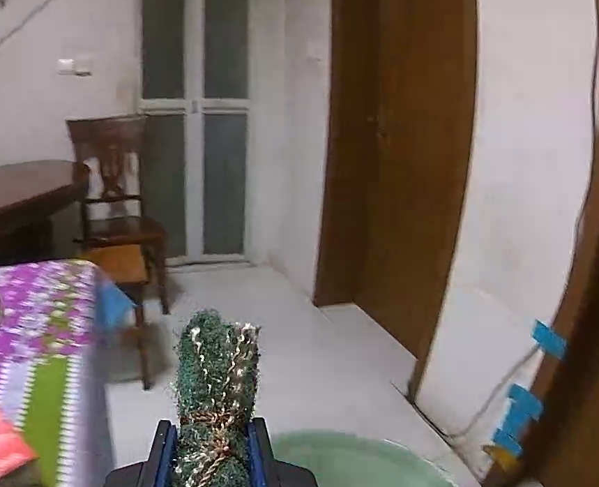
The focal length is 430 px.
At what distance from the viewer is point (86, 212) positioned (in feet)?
6.676

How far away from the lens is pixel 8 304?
1.658ft

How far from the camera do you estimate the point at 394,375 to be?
1.717m

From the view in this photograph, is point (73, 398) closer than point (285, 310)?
Yes

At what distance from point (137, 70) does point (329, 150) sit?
43.45 inches

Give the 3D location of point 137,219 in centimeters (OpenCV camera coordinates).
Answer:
(-83.9, -14.3, 213.5)

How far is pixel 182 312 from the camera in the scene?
6.662 feet

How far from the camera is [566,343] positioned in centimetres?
93.5

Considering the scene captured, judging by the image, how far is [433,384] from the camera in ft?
4.661

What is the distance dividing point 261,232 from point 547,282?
6.264ft

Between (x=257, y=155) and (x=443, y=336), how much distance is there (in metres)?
1.577

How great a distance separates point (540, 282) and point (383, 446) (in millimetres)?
899

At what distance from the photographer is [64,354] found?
409 mm

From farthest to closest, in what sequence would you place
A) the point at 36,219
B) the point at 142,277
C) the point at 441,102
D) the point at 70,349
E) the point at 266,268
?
the point at 266,268, the point at 441,102, the point at 142,277, the point at 36,219, the point at 70,349

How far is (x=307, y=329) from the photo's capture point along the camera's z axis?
201.1 cm

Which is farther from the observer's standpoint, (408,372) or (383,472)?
(408,372)

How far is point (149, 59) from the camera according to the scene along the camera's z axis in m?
2.125

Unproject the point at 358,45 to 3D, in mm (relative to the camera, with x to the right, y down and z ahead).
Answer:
(316, -950, 1897)

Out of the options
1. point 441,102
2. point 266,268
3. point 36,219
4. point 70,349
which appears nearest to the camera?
point 70,349

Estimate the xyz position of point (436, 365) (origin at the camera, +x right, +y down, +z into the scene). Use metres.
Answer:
(0.494, 0.402, 1.409)

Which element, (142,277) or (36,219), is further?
(142,277)

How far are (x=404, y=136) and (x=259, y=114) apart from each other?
3.127 feet

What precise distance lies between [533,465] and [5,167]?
260.2 centimetres
